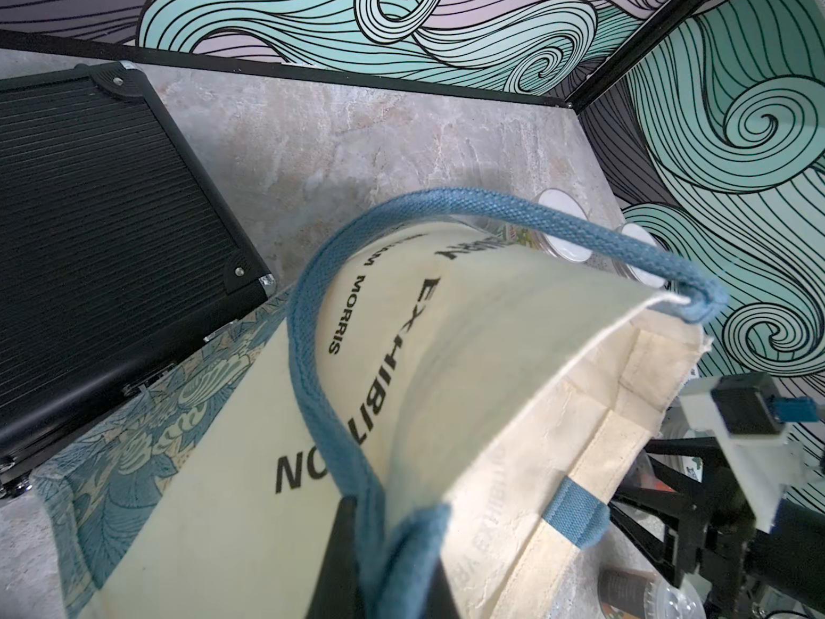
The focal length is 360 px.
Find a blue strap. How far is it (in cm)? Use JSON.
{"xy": [575, 513], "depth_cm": 24.3}
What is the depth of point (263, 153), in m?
0.373
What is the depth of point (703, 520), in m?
0.256
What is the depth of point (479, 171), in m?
0.519
